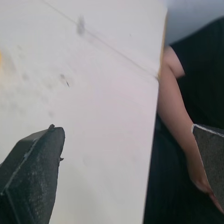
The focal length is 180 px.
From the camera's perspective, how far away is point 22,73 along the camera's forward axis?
200mm

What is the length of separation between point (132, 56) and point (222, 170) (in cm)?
28.6

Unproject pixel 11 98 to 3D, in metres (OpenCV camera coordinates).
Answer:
(-0.098, -0.013, 0.181)

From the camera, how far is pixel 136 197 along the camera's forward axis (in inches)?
7.44

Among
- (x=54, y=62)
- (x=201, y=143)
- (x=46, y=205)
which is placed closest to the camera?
(x=46, y=205)

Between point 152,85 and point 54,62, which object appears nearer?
point 54,62

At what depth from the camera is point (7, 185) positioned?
56 mm

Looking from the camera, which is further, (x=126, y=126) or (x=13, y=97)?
(x=126, y=126)

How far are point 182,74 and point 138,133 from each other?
0.380 m

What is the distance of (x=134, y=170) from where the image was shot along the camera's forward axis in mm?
206

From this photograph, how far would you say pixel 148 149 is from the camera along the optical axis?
23.3 cm

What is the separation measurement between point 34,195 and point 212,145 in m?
0.076

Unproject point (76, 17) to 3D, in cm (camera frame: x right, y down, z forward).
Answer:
(-5.9, -15.7, 30.4)

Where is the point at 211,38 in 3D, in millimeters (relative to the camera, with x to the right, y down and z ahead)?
(271, -201, 490)

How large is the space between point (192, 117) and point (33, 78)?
439 millimetres

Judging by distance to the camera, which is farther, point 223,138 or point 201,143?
point 201,143

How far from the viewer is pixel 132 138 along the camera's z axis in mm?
230

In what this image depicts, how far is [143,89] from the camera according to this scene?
29.7cm

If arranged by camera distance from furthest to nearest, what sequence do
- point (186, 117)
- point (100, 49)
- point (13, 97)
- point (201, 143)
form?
point (186, 117)
point (100, 49)
point (13, 97)
point (201, 143)

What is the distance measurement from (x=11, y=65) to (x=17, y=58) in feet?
0.048

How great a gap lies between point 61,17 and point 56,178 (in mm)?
272

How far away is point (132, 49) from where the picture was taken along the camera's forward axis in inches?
13.43

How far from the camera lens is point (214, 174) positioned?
0.080 m
